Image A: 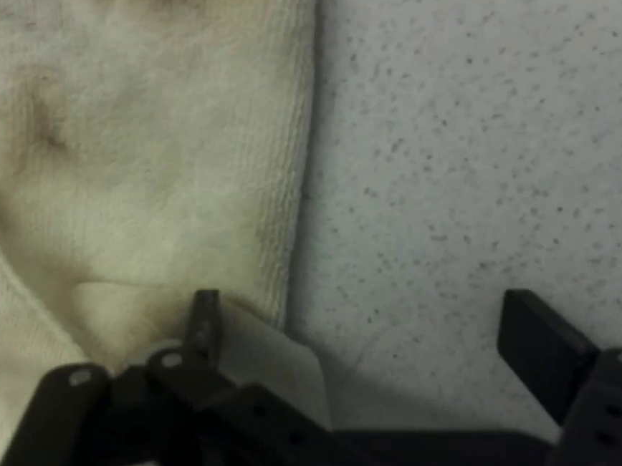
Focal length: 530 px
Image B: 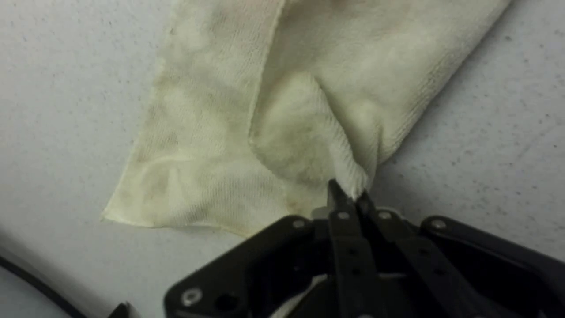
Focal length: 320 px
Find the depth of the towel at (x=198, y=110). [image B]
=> 23 centimetres
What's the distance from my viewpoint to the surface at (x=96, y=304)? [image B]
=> 41 centimetres
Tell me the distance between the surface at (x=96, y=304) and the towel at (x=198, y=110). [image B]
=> 34 centimetres
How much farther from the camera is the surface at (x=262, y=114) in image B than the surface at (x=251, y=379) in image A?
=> 3 centimetres
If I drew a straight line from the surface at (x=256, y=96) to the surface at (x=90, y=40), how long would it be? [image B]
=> 17 centimetres
